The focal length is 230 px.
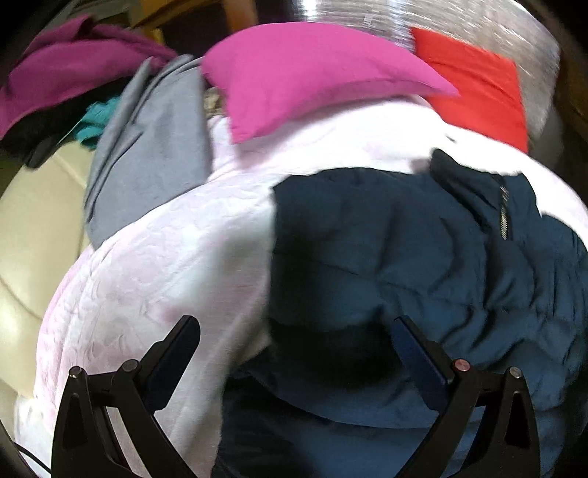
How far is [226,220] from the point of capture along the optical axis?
0.266 m

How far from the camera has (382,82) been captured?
233 mm

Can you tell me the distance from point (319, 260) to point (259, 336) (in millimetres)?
78

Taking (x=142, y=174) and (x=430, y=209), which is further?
(x=142, y=174)

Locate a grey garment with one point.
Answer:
(146, 146)

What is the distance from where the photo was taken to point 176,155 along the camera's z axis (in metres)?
0.314

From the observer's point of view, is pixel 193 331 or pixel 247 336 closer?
pixel 193 331

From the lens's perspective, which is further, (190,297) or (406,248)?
(190,297)

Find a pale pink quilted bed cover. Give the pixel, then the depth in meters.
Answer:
[154, 279], 0.229 meters

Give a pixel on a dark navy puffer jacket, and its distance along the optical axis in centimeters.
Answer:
(422, 265), 14.1 centimeters

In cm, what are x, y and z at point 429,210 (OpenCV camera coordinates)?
(13.1, -4.0, 18.6)

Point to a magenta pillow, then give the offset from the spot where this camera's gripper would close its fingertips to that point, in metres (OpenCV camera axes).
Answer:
(312, 70), offset (0.024, -0.257, 0.078)

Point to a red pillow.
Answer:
(477, 88)

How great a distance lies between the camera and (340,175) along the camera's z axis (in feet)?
0.740

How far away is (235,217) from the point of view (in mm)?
266

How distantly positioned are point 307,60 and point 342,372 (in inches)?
12.78

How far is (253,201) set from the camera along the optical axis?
0.282 meters

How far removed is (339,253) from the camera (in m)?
0.156

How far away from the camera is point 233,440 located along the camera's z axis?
0.383ft

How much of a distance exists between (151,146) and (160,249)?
7.73 inches

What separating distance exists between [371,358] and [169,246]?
10.09 inches

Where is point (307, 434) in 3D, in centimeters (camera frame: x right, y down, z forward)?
(0.9, 11.9, 11.3)
